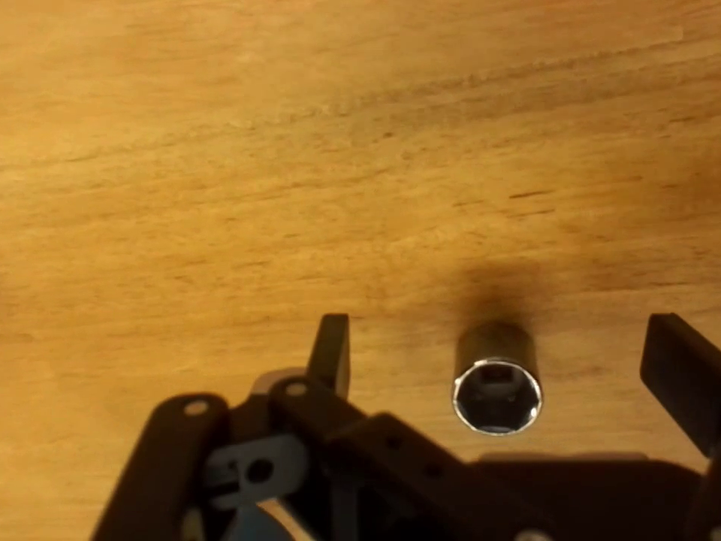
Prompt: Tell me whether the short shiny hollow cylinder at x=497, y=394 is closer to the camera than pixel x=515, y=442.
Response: yes

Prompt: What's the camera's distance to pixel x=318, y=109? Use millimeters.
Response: Pixel x=318, y=109 sits about 174 mm away.

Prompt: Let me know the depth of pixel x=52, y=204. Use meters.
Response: The depth is 0.205 m.

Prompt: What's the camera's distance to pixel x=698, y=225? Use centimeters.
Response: Roughly 16.1 cm.

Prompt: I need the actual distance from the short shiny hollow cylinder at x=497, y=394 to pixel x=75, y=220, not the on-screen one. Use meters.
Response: They're about 0.159 m apart.

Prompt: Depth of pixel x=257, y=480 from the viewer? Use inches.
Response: I'd say 4.5 in.

